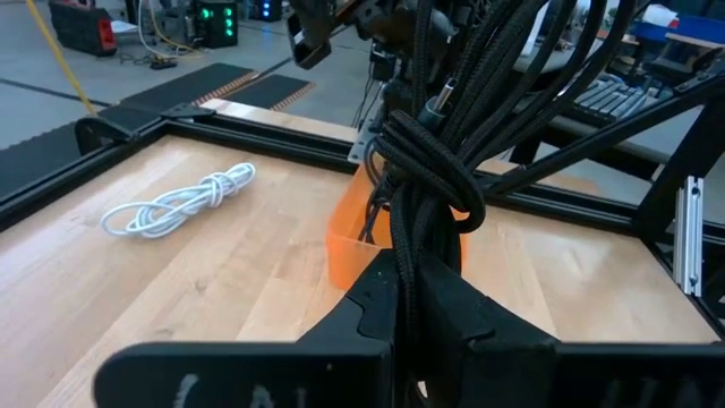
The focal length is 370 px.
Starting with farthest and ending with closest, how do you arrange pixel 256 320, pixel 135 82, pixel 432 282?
pixel 135 82, pixel 256 320, pixel 432 282

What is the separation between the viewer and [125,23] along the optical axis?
3544mm

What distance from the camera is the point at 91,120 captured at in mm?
475

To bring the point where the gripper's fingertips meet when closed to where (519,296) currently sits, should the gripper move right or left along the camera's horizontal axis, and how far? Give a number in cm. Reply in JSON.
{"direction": "right", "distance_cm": 15.1}

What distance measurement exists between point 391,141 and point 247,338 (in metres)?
0.24

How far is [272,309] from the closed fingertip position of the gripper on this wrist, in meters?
0.24

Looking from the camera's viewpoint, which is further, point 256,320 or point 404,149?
point 256,320

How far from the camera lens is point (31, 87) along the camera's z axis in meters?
2.56

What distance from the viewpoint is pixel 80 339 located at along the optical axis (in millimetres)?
269

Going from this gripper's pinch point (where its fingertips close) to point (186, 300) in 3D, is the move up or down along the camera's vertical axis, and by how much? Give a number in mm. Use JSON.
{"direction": "down", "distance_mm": 61}

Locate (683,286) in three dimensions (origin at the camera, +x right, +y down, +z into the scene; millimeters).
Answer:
(384, 95, 438)

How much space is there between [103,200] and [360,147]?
332mm

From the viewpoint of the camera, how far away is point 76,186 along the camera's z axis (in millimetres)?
411

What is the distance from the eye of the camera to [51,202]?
15.17 inches

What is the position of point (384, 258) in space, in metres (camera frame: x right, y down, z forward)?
(0.005, 0.014, 0.098)

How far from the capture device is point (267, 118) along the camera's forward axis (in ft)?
2.15

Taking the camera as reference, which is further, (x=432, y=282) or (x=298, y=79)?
(x=298, y=79)

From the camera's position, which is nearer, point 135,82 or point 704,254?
point 704,254

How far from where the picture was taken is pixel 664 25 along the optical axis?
386.7cm

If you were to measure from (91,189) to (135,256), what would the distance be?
5.40 inches

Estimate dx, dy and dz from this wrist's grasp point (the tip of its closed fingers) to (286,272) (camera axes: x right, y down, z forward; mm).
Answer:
(-88, 45, 250)

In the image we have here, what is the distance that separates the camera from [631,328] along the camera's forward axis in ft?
1.22

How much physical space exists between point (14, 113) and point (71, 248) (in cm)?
273.6

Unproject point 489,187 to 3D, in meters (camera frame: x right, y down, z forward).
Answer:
(0.177, -0.028, 0.521)

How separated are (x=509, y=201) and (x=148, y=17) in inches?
171.27

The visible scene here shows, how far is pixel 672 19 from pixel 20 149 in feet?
18.59

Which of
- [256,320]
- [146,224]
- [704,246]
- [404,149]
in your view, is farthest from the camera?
[704,246]
